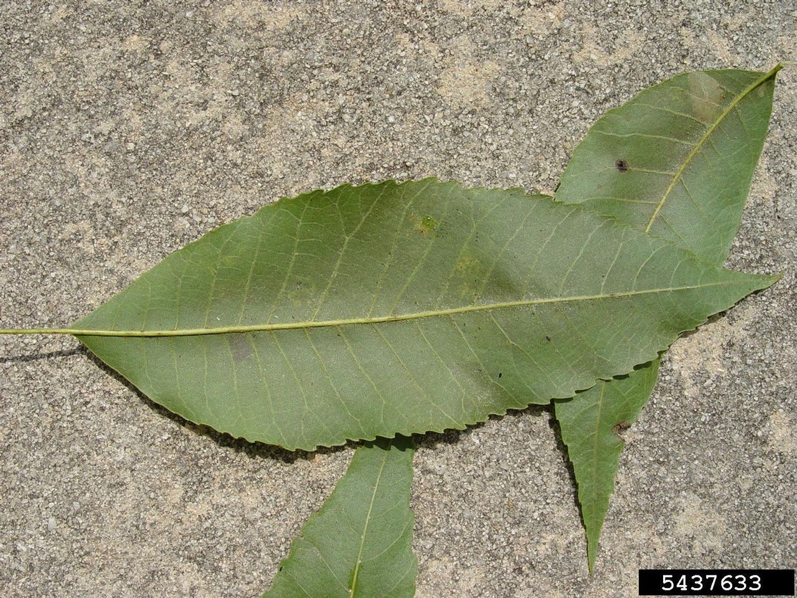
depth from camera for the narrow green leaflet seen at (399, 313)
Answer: 8.2 in
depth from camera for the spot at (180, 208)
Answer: 9.0 in
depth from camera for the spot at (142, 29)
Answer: 9.2 in
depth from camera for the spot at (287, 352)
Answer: 8.3 in
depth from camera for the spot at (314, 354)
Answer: 8.3 in
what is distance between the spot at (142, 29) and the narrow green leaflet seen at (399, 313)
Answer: 3.4 in
